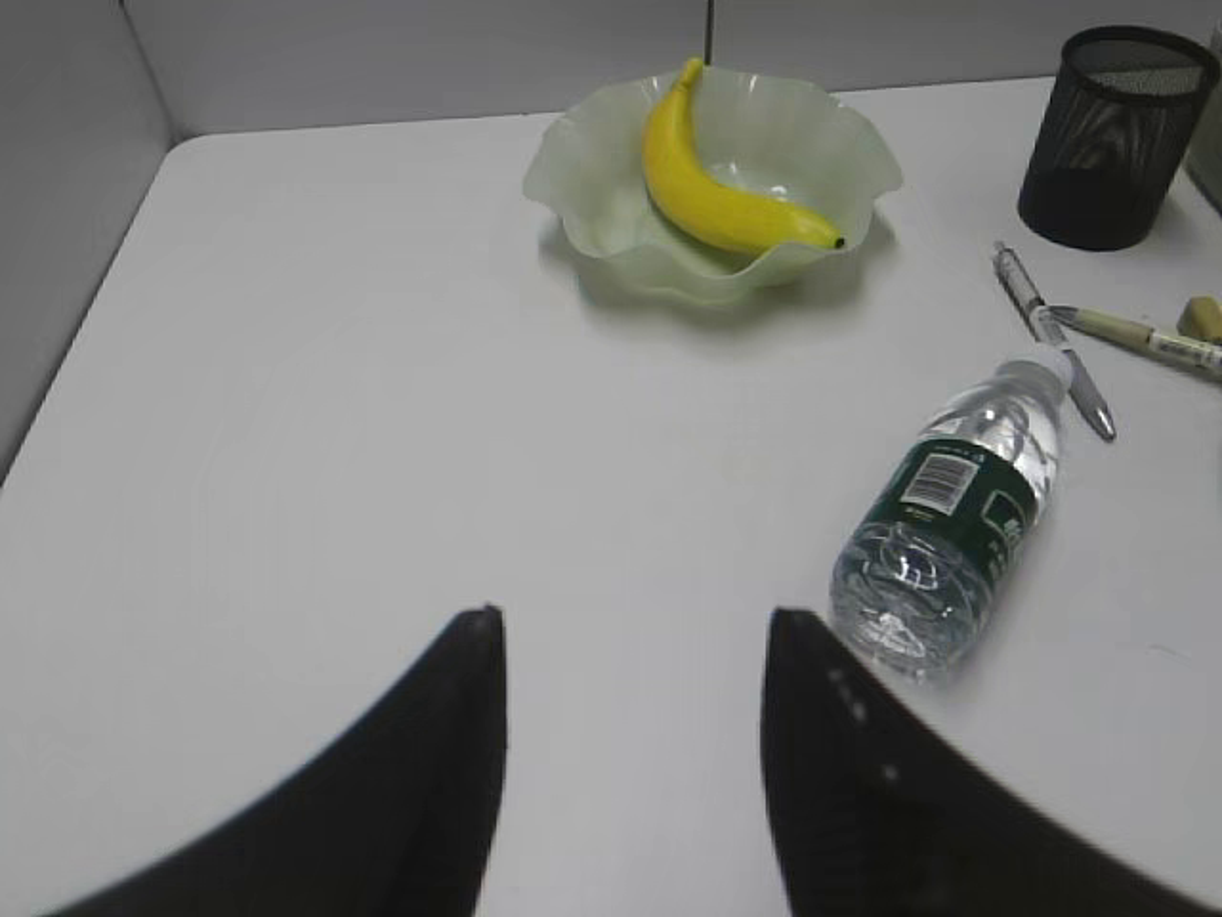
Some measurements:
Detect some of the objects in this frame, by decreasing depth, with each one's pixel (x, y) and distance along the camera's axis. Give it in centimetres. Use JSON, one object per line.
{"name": "pale green bowl", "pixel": [785, 138], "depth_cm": 60.9}
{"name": "yellow banana", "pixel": [722, 216], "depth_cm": 54.0}
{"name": "silver pen", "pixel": [1009, 268], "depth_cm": 53.1}
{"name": "black mesh pen holder", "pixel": [1123, 109], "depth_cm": 50.0}
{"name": "plastic water bottle", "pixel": [913, 587], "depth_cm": 35.1}

